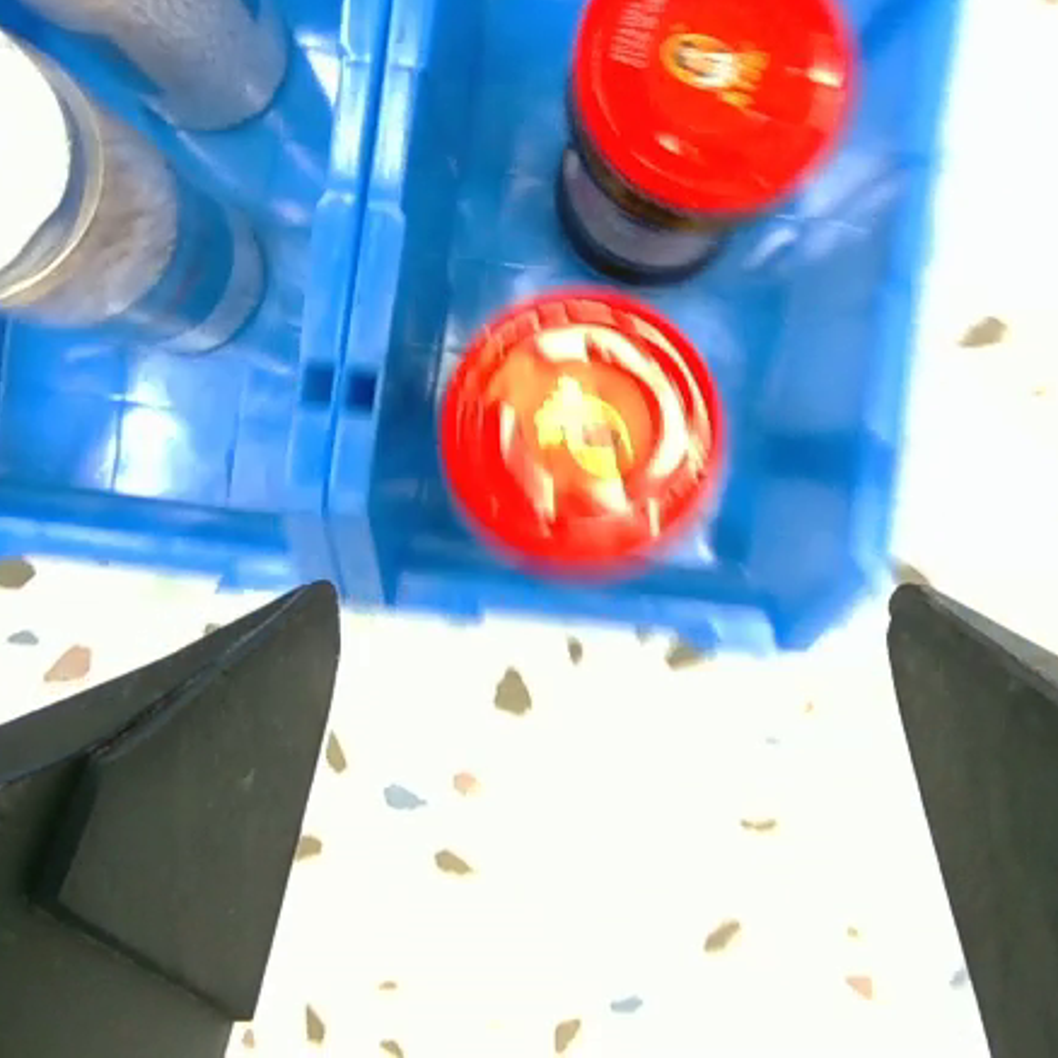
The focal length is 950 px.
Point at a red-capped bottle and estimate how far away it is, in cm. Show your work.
Position in the image: (716, 56)
Edges: (588, 3), (781, 196)
Size in the image = sqrt((781 - 588)^2 + (196 - 3)^2) = 273 px
Physical size: about 6.3 cm
Distance = focal length * physical size / size in the image = 950 * 6.3 / 273 = 21.9 cm
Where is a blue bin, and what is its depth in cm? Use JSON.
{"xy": [798, 320], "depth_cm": 34.0}
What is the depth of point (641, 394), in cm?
21.6
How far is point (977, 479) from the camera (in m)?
0.38
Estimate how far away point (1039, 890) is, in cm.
9.4
